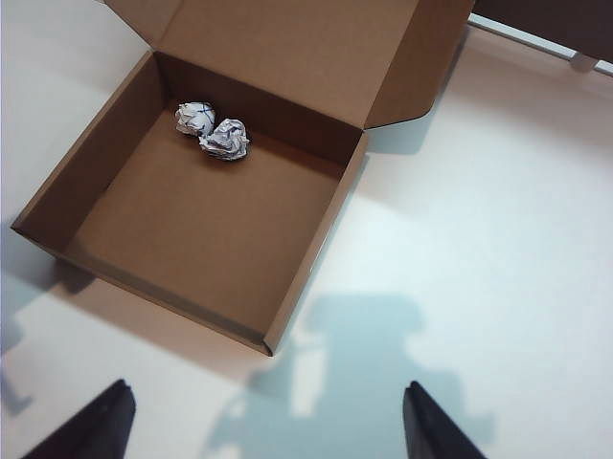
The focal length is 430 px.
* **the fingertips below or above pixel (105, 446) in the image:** above
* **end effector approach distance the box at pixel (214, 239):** 25.1 centimetres
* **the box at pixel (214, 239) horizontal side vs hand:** left
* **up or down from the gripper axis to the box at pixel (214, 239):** down
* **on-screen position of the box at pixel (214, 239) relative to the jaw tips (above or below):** above
